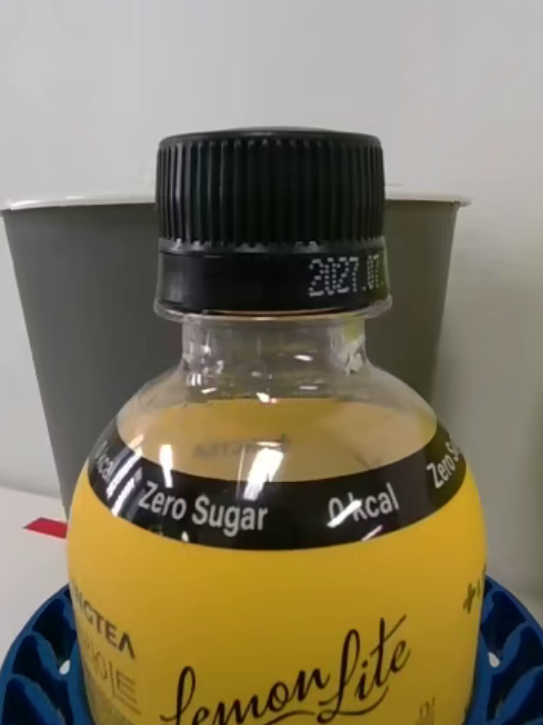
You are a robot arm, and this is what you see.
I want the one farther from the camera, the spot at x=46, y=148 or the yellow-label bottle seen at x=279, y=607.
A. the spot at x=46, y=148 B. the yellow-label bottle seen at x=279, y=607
A. the spot at x=46, y=148
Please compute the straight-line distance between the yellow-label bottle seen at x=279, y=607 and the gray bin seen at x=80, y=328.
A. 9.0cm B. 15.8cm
B. 15.8cm
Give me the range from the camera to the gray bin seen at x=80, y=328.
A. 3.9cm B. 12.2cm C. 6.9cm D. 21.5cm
D. 21.5cm
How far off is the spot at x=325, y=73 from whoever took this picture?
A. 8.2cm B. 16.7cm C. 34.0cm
C. 34.0cm
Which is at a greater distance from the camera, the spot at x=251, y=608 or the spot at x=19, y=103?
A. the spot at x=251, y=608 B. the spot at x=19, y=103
B. the spot at x=19, y=103
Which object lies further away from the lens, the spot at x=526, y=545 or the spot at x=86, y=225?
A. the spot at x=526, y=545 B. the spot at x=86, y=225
A. the spot at x=526, y=545
